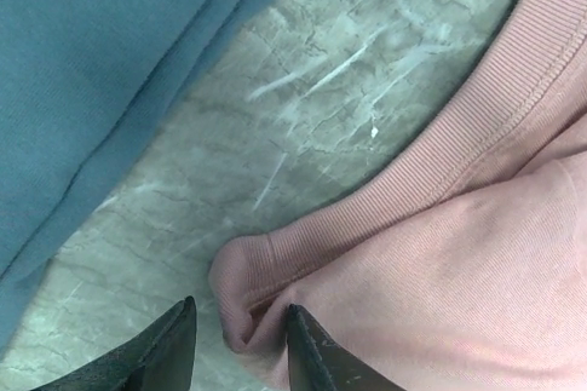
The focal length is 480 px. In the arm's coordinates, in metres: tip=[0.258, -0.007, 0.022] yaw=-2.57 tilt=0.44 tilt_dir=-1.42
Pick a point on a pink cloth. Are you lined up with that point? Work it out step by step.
Pink cloth: pixel (481, 272)
Spot straight below the gripper: (237, 299)
Error right in the image ≈ 0.081 m
Error up in the image ≈ 0.007 m
Image right, in the arm's axes = (cos(yaw), sin(yaw)) = (cos(-2.57), sin(-2.57)) = (-0.841, -0.541)
Image up, in the arm's axes = (-sin(yaw), cos(yaw)) = (0.541, -0.841)
Move = error right × image right + error up × image up = 0.081 × (-0.841, -0.541) + 0.007 × (0.541, -0.841) = (-0.064, -0.050) m
Goal = tip + move = (0.258, -0.007) + (-0.064, -0.050) = (0.194, -0.057) m
Length of the move = √((-0.064)² + (-0.050)²) = 0.081 m
Lined up (within 0.02 m)? 0.081 ≥ 0.02, so no
